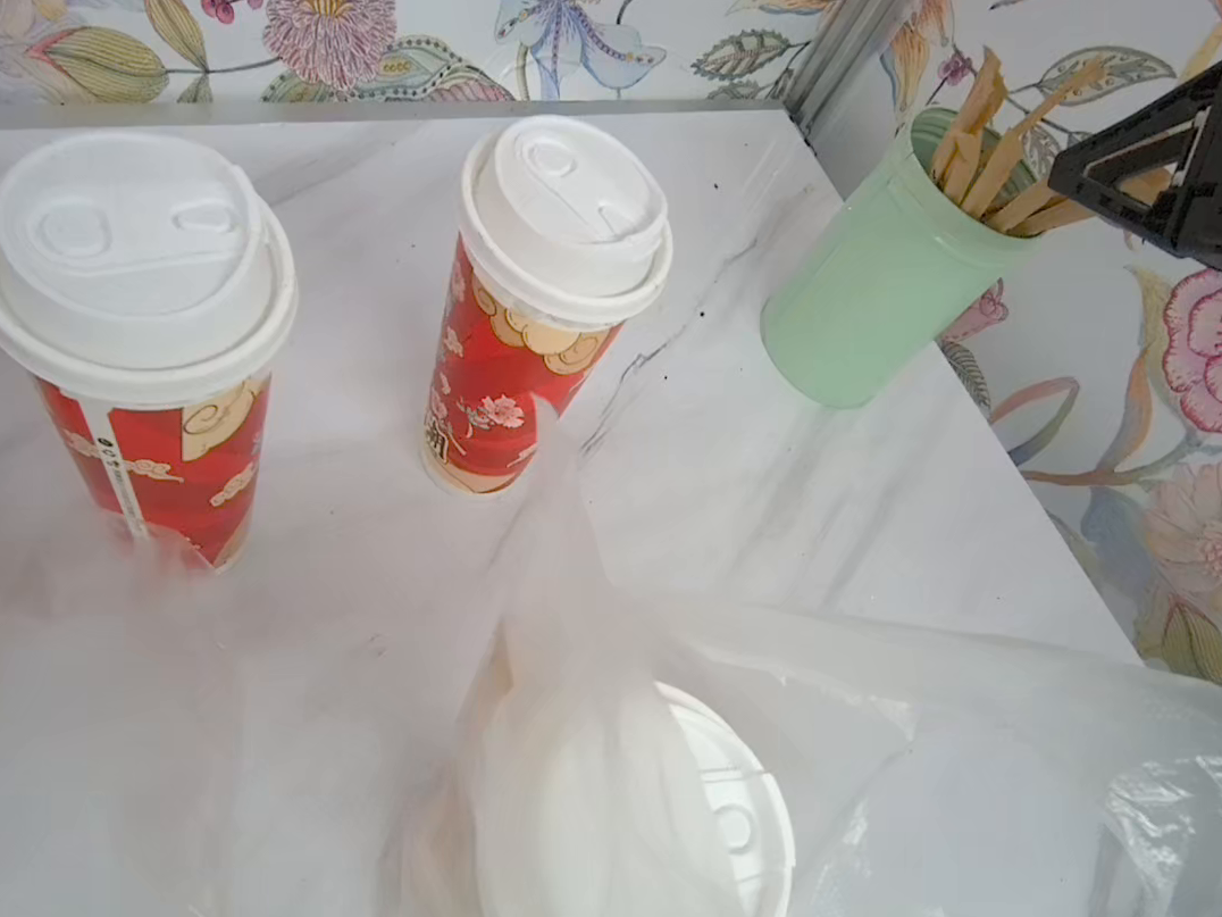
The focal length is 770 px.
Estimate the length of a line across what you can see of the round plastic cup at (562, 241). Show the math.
True size: about 14.3 cm
Opposite edges: (528, 460), (581, 123)
Apparent size = sqrt((581 - 528)^2 + (460 - 123)^2) = 341 px
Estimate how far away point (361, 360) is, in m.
0.44
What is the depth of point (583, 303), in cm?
28.4
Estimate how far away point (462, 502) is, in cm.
42.7
